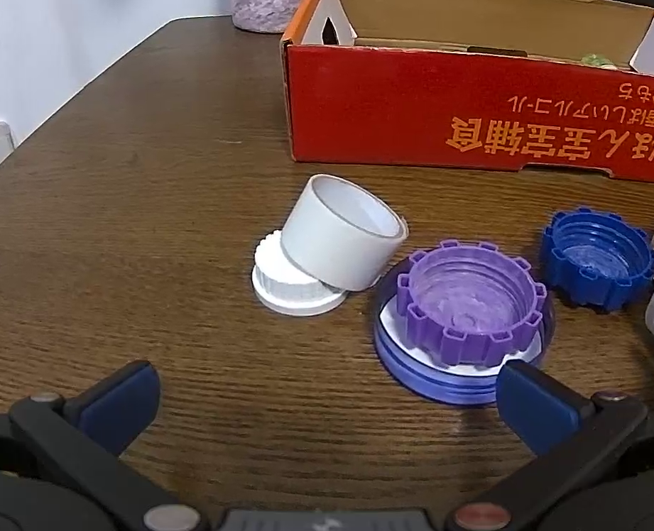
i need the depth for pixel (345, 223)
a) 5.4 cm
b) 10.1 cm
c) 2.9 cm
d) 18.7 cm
d
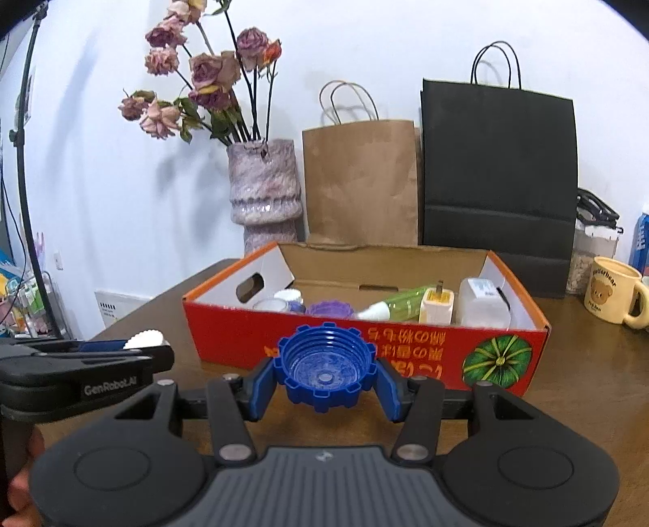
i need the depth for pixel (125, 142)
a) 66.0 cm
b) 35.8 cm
a
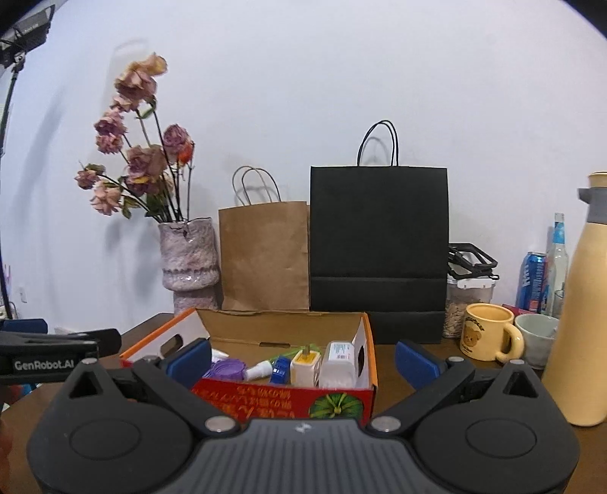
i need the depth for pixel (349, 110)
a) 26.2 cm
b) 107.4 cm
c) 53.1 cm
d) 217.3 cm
c
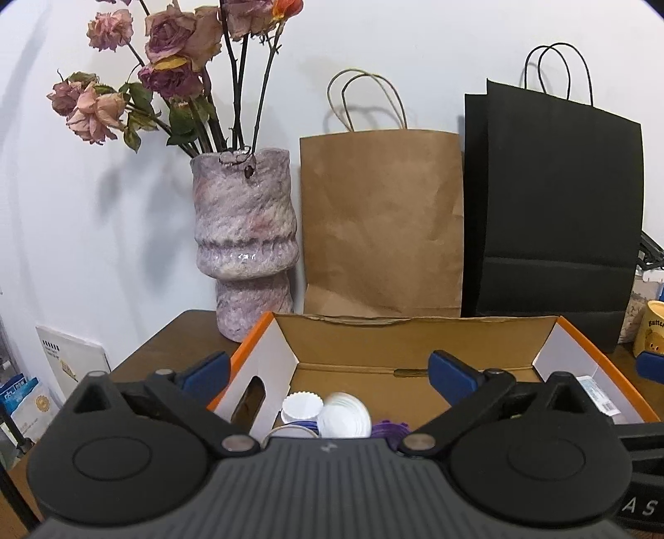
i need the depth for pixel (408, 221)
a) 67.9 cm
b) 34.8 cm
b
